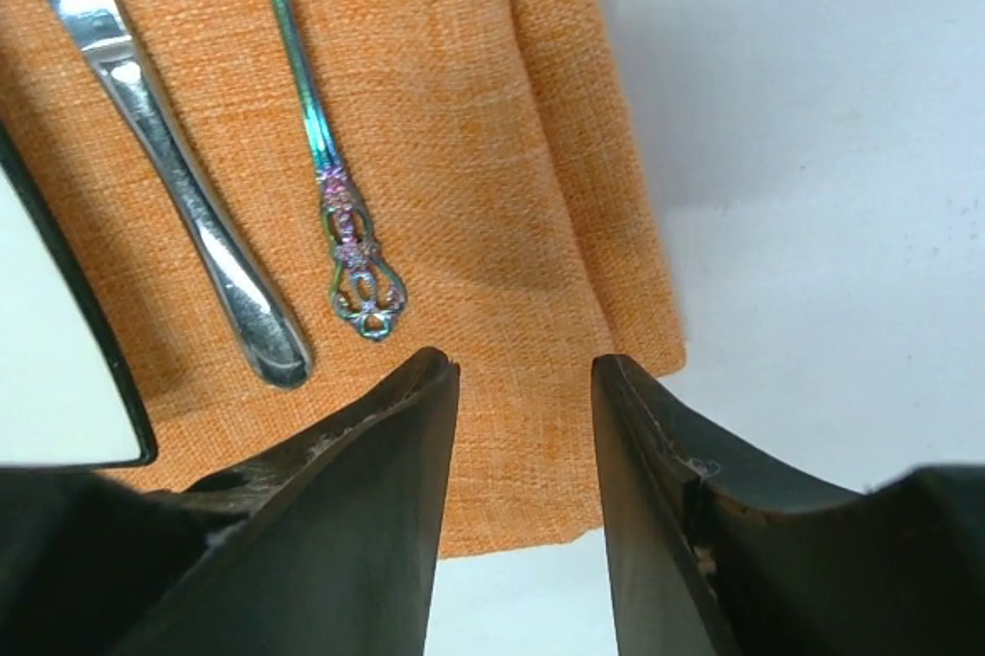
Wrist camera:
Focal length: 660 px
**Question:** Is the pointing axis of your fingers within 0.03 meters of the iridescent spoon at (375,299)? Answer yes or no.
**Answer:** No.

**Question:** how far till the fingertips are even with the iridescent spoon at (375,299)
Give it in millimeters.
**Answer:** Approx. 32 millimeters.

